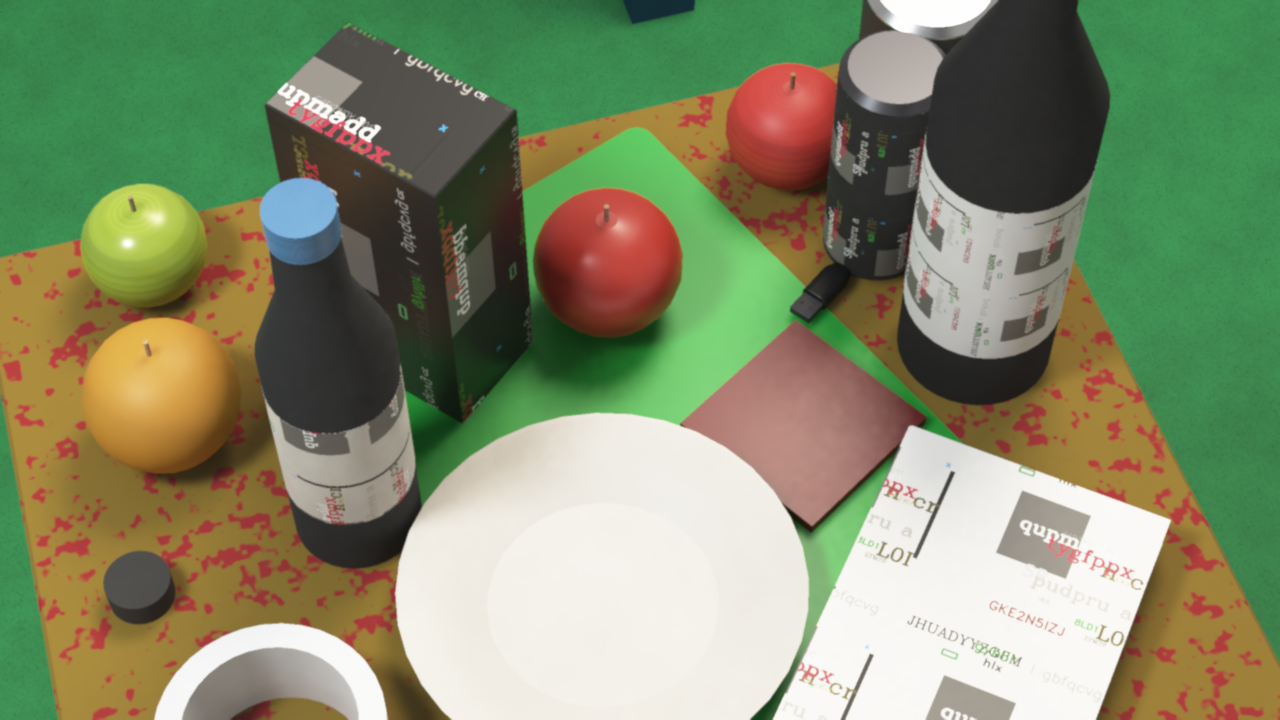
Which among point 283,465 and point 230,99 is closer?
point 283,465

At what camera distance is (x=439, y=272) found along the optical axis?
1.05 meters

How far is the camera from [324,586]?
109.8 cm

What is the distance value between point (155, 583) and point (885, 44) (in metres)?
0.42

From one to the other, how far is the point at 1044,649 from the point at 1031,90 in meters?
0.25

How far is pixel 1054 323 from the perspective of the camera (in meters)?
1.13

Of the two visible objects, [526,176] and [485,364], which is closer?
[485,364]

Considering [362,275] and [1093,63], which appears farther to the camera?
[362,275]

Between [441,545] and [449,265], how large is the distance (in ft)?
0.44

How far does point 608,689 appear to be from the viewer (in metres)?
1.06

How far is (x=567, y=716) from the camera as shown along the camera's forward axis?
104.9 cm

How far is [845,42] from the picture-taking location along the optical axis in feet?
8.30

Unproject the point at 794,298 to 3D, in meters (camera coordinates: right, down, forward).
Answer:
(0.077, -0.031, 1.188)

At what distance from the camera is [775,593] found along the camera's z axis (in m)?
1.08

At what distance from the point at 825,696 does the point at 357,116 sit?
0.32 metres

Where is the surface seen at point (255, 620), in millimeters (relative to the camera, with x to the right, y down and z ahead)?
(-176, 119, 1088)

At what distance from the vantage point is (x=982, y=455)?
110.8 cm
